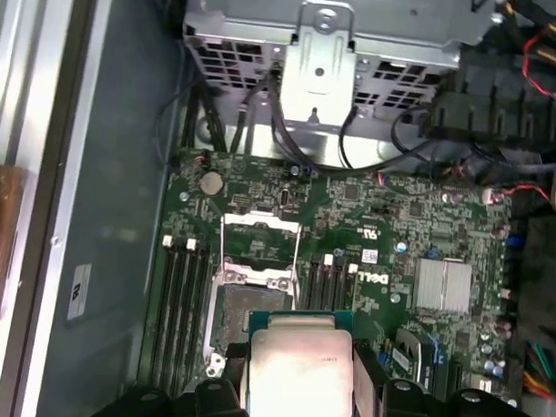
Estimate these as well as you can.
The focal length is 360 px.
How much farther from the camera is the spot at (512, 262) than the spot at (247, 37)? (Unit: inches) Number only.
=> 2.1
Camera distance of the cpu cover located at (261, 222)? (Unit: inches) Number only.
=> 12.4
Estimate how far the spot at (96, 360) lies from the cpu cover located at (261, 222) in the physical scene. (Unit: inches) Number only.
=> 6.2
